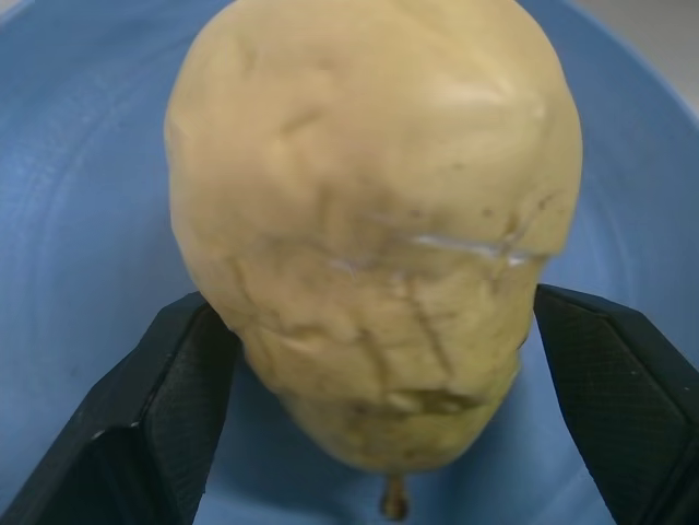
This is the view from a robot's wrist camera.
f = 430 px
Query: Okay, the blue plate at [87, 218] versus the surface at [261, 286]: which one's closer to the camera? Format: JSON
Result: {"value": "surface at [261, 286]"}
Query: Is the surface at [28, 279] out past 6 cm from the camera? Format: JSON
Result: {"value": true}
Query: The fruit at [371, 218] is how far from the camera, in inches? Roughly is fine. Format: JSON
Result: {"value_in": 2}
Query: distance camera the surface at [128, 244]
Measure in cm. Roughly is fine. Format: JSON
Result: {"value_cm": 10}
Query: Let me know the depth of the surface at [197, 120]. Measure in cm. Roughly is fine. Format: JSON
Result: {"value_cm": 6}
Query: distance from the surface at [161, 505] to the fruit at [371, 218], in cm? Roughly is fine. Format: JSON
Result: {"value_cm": 5}
